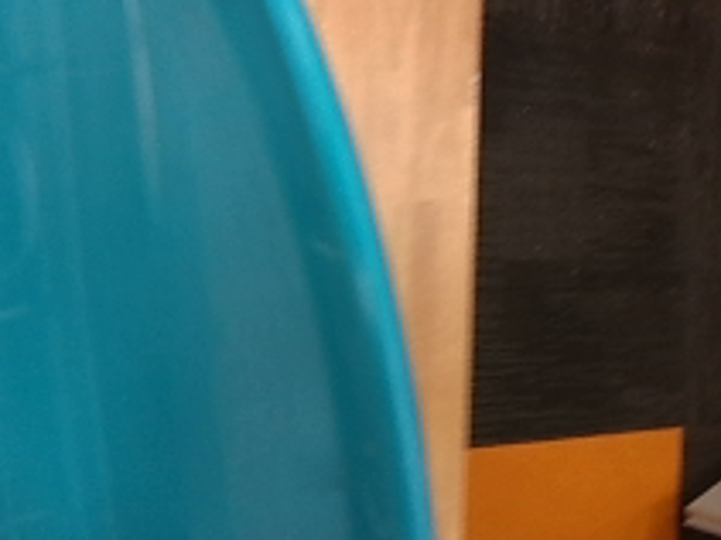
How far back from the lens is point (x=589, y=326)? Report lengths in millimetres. It's 1586 mm away.
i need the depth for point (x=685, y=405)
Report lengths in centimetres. Around 170.4 cm.
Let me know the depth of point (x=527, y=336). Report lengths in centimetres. 152.0 cm from the camera.
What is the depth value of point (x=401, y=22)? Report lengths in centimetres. 48.3 cm or so.
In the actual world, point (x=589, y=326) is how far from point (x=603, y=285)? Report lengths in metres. It's about 0.068 m.
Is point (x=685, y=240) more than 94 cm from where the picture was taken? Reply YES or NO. YES
